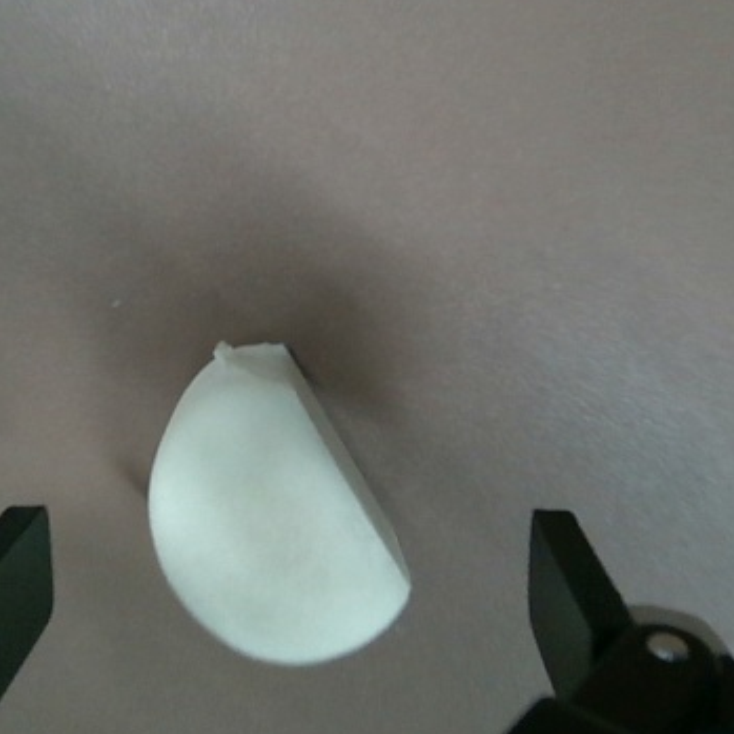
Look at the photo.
Could you tell me whether the bun would fit into a gap 0.98 inches wide? Answer in JSON. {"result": false}
How much does the bun measure along its longest side, in inches? Answer in JSON. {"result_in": 2.6}
Checking: how far is the bun from my camera right now, in inches? Answer in JSON. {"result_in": 6.5}
